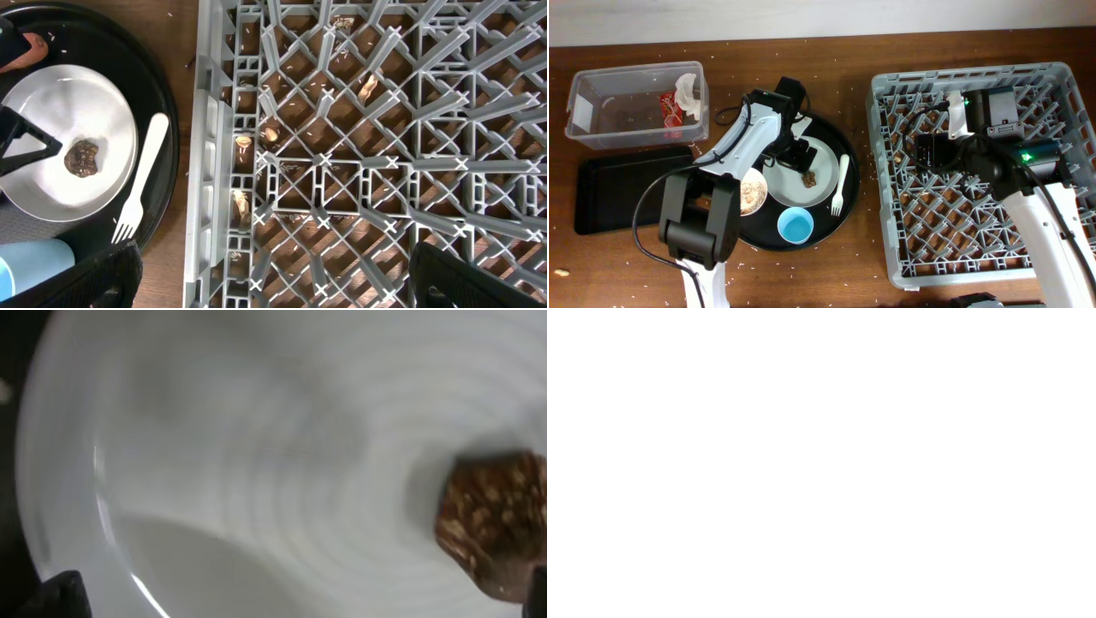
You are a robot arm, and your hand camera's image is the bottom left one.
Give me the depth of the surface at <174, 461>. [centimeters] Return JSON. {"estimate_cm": 11.8}
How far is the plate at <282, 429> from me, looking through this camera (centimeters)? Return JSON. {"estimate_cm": 11.6}
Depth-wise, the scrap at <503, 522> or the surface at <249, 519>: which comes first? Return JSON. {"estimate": "scrap at <503, 522>"}
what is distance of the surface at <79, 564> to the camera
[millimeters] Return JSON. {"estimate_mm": 119}
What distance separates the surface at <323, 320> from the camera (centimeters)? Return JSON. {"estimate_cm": 10.2}
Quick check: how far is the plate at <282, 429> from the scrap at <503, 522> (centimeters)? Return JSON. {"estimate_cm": 5.8}
